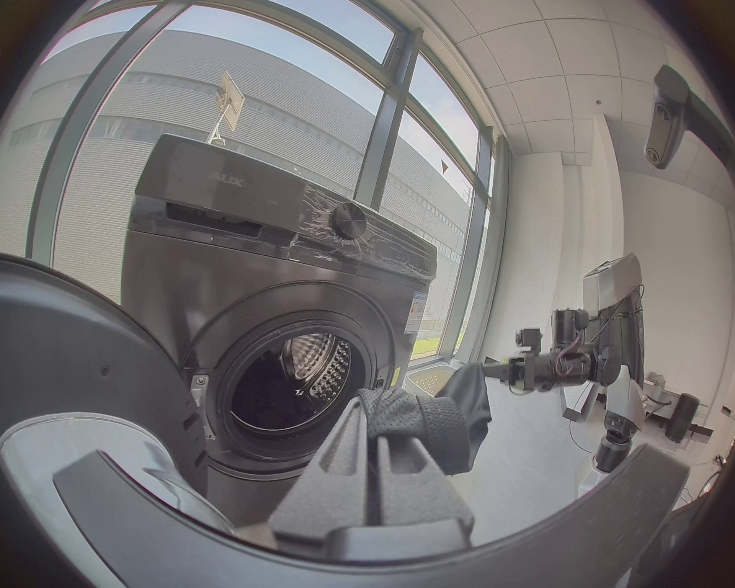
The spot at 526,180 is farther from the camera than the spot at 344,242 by 158 cm.
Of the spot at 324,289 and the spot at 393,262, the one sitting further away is the spot at 393,262.
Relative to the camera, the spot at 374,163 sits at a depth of 97 cm.
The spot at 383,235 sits 37 cm from the camera.
